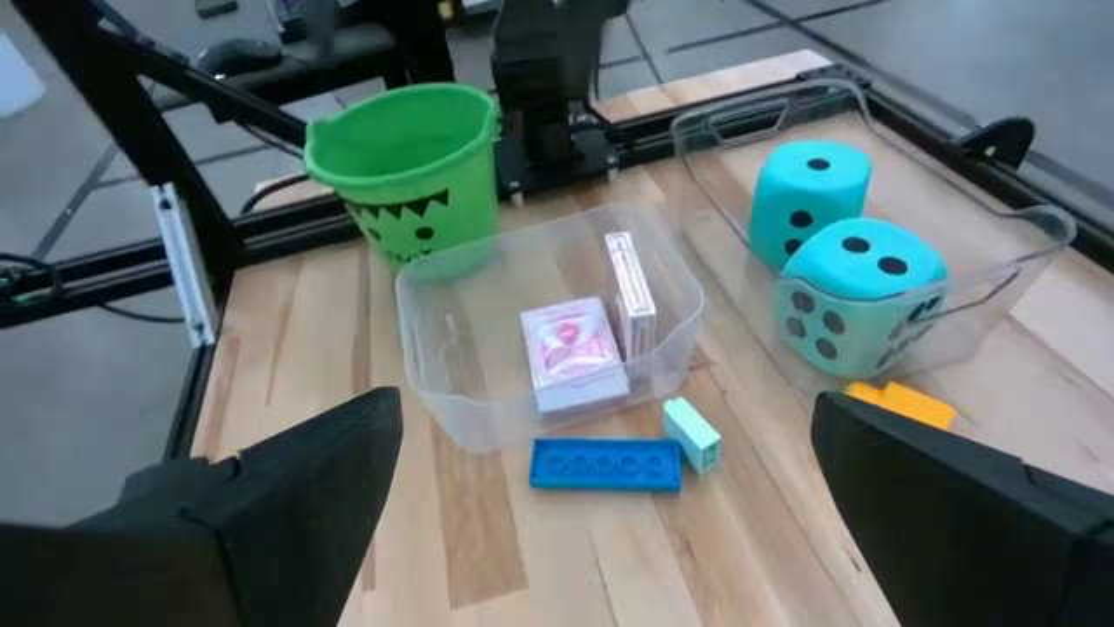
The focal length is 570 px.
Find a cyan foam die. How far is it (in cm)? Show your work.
Location: (864, 260)
Edge pixels: (801, 353), (916, 237)
Span in pixels = √((916 − 801)² + (353 − 237)²) = 163 px
Physical span ≈ 10.8 cm
Depth = focal length × physical span / span in pixels = 570 × 10.8 / 163 = 37.8 cm
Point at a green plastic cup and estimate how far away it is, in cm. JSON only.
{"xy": [401, 154], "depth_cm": 55.6}
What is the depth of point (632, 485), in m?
0.358
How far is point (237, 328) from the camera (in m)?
0.531
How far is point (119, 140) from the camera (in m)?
0.485
